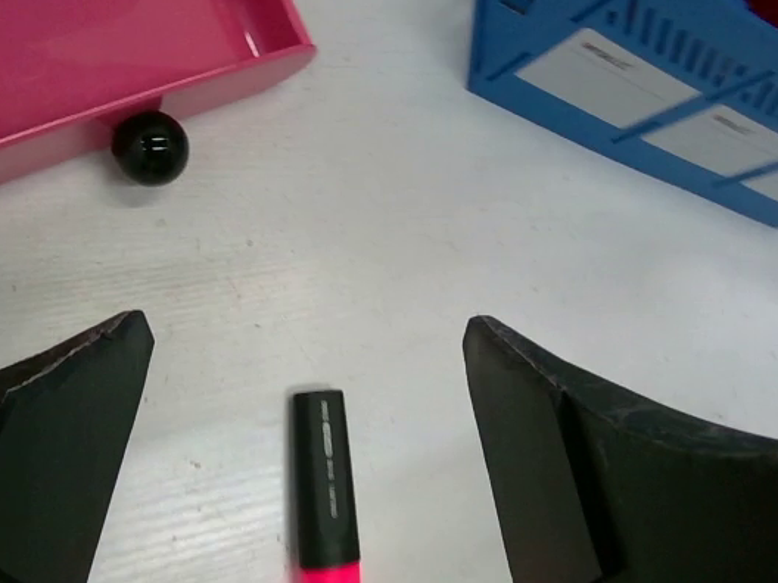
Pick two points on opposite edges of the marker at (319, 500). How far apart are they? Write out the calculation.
Physical span ≈ 2.6 cm
Edge pixels: (297, 502), (354, 499)
Span in pixels = √((354 − 297)² + (502 − 499)²) = 57 px
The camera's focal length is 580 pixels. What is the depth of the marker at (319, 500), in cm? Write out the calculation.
Depth = focal length × physical span ÷ span in pixels = 580 × 2.6 ÷ 57 = 26.5 cm
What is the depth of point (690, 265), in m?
0.417
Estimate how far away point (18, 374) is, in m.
0.100
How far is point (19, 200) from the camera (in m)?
0.237
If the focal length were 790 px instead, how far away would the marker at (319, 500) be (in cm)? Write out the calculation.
Depth = focal length × physical span ÷ span in pixels = 790 × 2.6 ÷ 57 = 36.0 cm
